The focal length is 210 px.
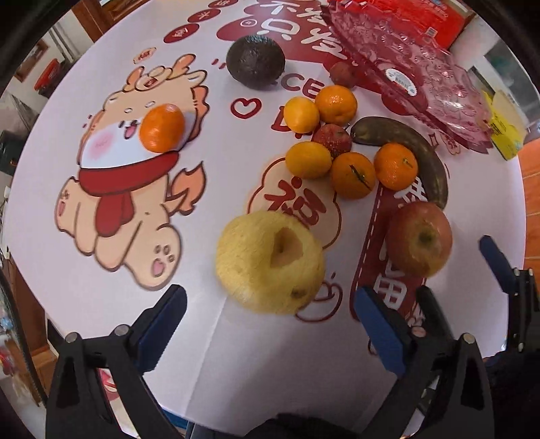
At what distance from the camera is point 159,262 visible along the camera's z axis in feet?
0.535

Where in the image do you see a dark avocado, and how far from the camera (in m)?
(255, 62), 0.139 m

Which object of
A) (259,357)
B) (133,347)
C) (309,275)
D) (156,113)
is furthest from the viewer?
(259,357)

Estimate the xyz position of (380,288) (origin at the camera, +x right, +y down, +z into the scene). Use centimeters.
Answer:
(10.6, 5.6, 17.0)

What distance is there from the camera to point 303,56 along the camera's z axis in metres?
0.190

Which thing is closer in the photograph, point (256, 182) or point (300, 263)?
point (300, 263)

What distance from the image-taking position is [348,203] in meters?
0.175

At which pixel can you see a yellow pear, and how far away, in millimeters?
(270, 262), 113 millimeters

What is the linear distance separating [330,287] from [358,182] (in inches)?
3.55

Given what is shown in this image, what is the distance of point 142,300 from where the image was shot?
15.9cm

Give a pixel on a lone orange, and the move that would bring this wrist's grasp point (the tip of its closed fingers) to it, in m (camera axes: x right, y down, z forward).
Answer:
(162, 127), offset (-0.088, -0.119, 0.011)

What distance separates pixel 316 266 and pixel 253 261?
0.124ft

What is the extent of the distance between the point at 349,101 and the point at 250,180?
0.115m

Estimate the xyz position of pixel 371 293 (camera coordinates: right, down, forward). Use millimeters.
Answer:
(54, 34, 96)

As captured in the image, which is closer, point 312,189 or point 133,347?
point 133,347

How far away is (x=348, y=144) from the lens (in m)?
0.157

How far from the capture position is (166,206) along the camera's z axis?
0.549ft

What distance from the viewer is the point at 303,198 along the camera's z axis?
174 mm

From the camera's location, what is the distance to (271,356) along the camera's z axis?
6.33 inches

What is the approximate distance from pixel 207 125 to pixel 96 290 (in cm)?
20.7
